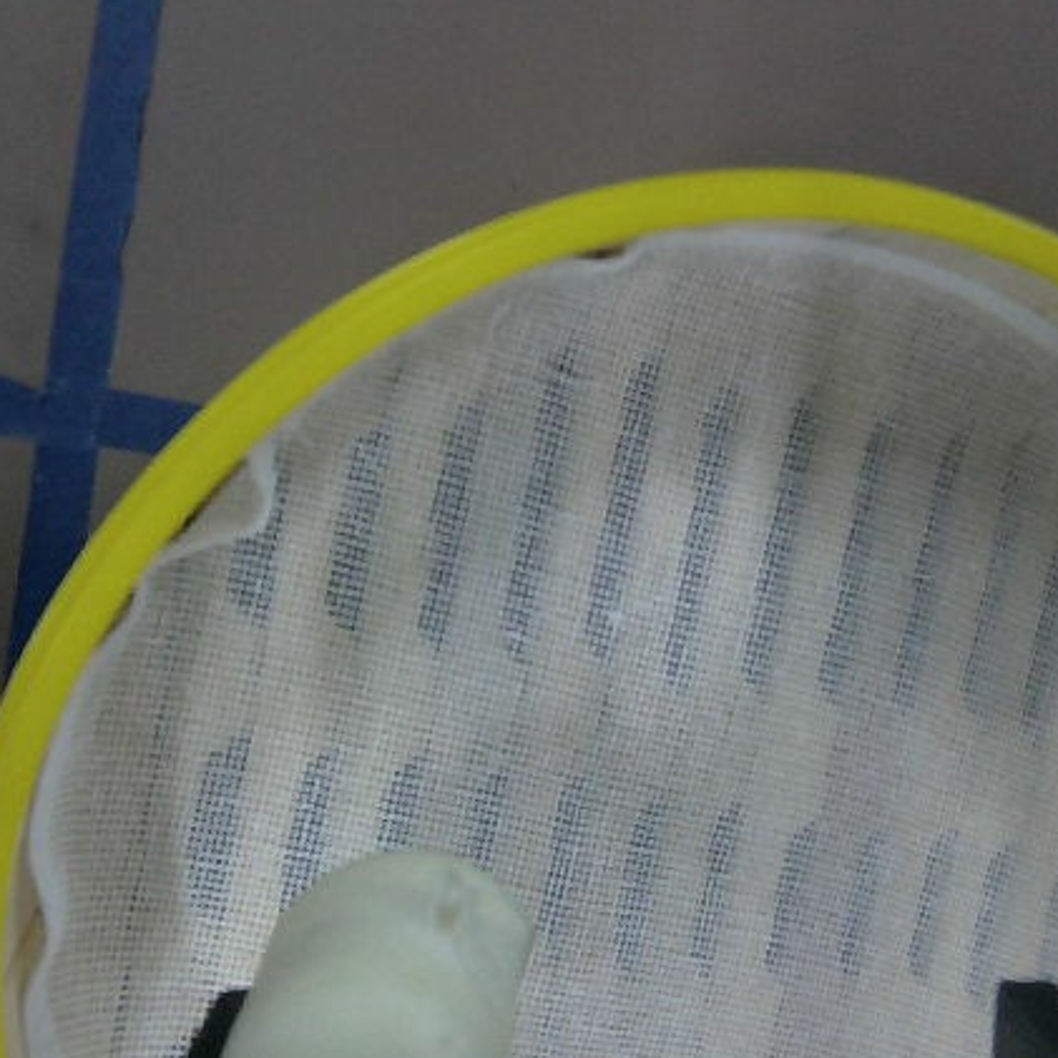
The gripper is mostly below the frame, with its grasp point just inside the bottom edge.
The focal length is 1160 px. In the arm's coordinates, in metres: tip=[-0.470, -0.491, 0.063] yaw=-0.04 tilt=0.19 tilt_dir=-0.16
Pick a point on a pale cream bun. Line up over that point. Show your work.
Pale cream bun: at (378, 1019)
Spot straight below the gripper: (565, 896)
Error right in the picture ~ -0.036 m
Error up in the picture ~ 0.018 m (as if seen from straight overhead; perspective puts the point's pixel below the landing spot)
Picture right, in the arm's axes = (cos(yaw), sin(yaw)) = (cos(-0.04), sin(-0.04)) = (0.999, -0.040)
Picture up, in the arm's axes = (-sin(yaw), cos(yaw)) = (0.040, 0.999)
Move = error right * picture right + error up * picture up = -0.036 * (0.999, -0.040) + 0.018 * (0.040, 0.999) = (-0.035, 0.019) m
Target = tip + move = (-0.470, -0.491) + (-0.035, 0.019) = (-0.505, -0.472) m
Length of the move = sqrt((-0.035)**2 + 0.019**2) = 0.040 m
Lined up already (within 0.02 m)? 0.040 >= 0.02, so no
